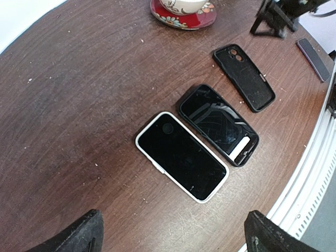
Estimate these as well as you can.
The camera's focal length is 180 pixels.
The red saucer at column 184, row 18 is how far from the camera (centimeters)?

Measured from the camera, the red saucer at column 184, row 18 is 34.2 cm away.

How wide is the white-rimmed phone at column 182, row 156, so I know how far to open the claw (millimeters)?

The white-rimmed phone at column 182, row 156 is roughly 74 mm across.

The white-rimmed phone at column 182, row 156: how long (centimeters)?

Tip to tip, the white-rimmed phone at column 182, row 156 measures about 15.4 cm.

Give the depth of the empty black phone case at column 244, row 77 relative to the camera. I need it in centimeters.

The empty black phone case at column 244, row 77 is at a depth of 33.0 cm.

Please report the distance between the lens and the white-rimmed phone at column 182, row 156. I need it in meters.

Along the camera's viewing axis, the white-rimmed phone at column 182, row 156 is 0.272 m out.

